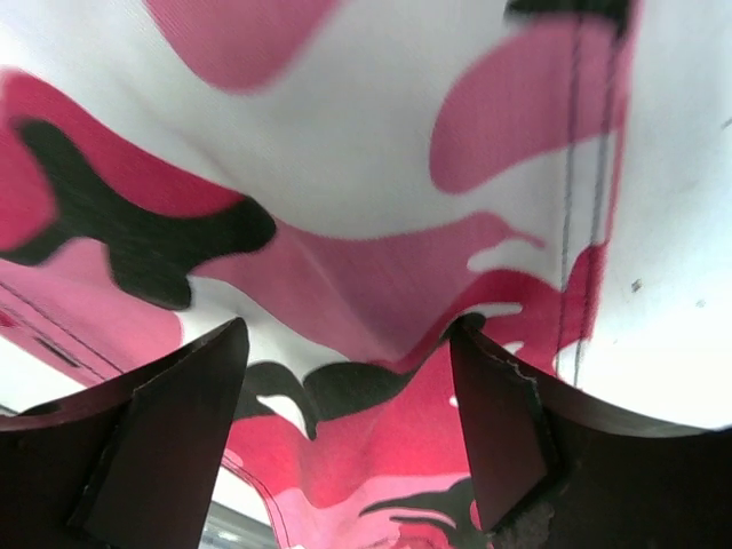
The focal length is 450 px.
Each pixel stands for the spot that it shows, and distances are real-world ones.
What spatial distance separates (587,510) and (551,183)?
0.215ft

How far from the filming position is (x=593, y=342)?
140 mm

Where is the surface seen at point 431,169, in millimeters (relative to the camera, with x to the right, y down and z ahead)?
(14, -24, 98)

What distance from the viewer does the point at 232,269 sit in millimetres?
125

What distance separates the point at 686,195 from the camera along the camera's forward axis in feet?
0.323

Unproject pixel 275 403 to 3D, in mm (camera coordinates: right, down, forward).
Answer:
(-37, 49, 181)

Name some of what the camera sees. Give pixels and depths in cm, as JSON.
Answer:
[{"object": "cloth", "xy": [343, 150], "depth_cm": 9.6}]

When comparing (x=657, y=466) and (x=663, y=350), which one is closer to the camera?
(x=657, y=466)

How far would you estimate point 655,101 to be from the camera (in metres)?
0.084

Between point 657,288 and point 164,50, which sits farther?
point 657,288

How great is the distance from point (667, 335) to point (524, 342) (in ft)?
0.141

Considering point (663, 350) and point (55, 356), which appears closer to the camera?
point (663, 350)

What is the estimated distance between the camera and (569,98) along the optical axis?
0.084 m

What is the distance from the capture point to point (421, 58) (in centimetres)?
8.1

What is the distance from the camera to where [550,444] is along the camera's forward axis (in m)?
0.069

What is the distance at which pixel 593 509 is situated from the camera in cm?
6.1

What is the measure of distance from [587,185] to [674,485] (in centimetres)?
6.8

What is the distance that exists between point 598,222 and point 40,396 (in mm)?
234
